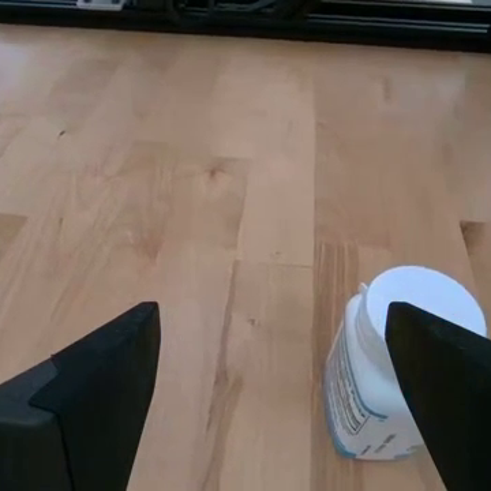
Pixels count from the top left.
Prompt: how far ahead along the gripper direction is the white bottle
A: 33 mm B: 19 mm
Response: A

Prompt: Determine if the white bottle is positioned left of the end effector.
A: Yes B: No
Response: B

